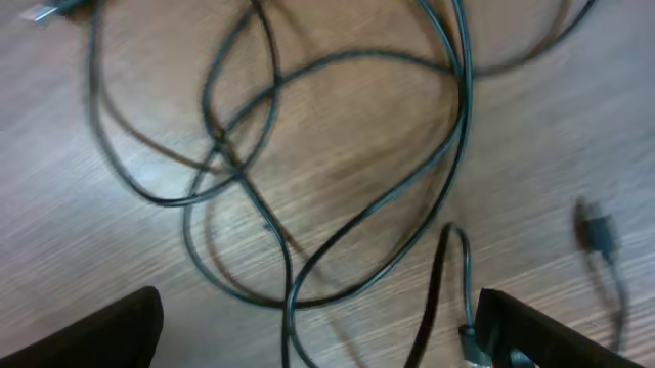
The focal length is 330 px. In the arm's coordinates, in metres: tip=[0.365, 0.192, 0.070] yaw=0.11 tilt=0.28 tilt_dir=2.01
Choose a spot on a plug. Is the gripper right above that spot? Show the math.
Plug: pixel (596, 230)
Where the gripper would land: (338, 224)
Error right in the image ≈ 0.126 m
Error up in the image ≈ 0.001 m
Image right, in the arm's axes = (cos(yaw), sin(yaw)) = (cos(0.11), sin(0.11)) = (0.994, 0.110)
Image up, in the arm's axes = (-sin(yaw), cos(yaw)) = (-0.110, 0.994)
Move = error right * image right + error up * image up = 0.126 * (0.994, 0.110) + 0.001 * (-0.110, 0.994) = (0.125, 0.015) m
Target = tip + move = (0.365, 0.192) + (0.125, 0.015) = (0.490, 0.207) m
Length of the move = sqrt(0.125^2 + 0.015^2) = 0.126 m
Lined up (within 0.02 m)? 0.126 >= 0.02, so no
